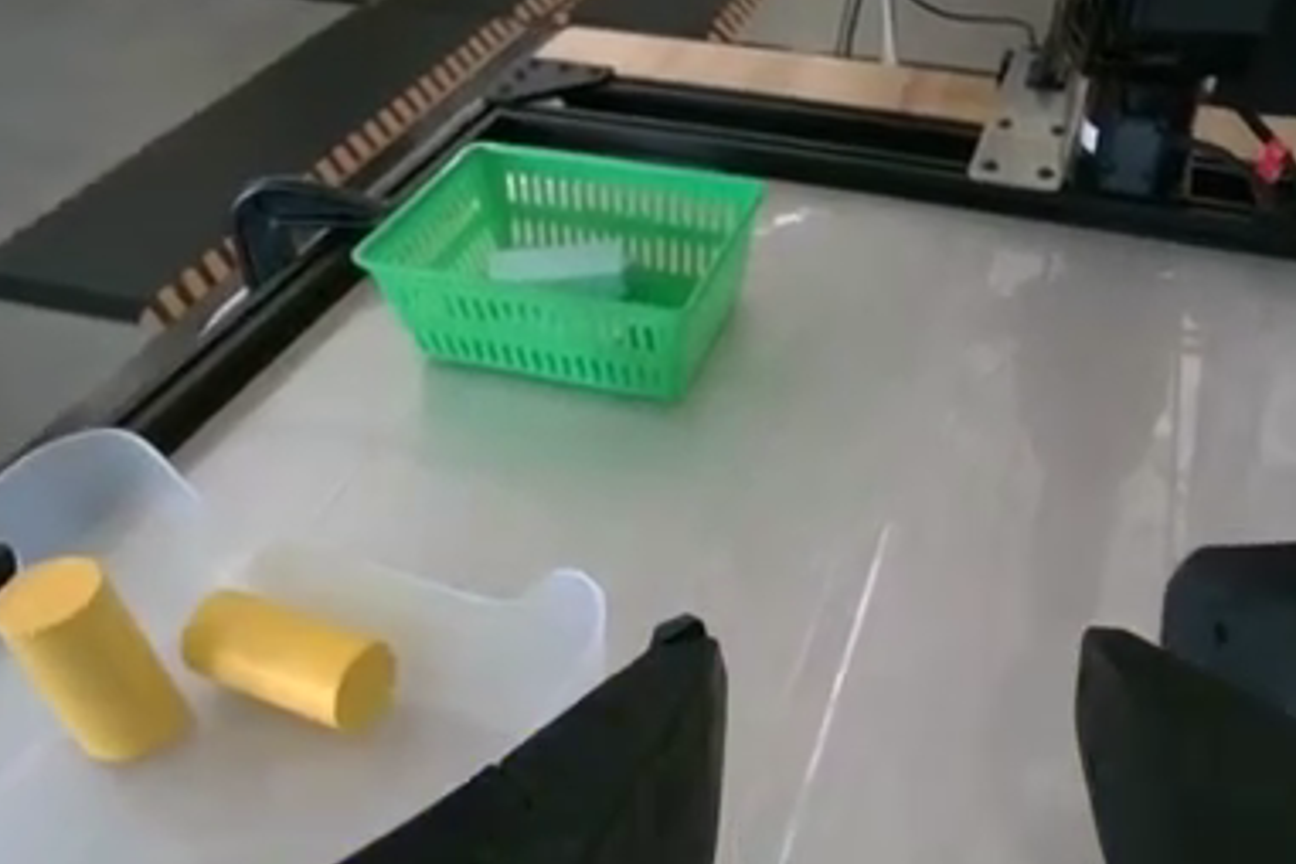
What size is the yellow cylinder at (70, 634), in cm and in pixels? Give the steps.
Real size ~ 6.9 cm
Edge pixels: (28, 568), (148, 755)
Size in pixels = sqrt((148 - 28)**2 + (755 - 568)**2) = 222 px
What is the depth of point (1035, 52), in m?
0.689
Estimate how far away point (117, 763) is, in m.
0.342
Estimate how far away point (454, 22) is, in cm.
304.4
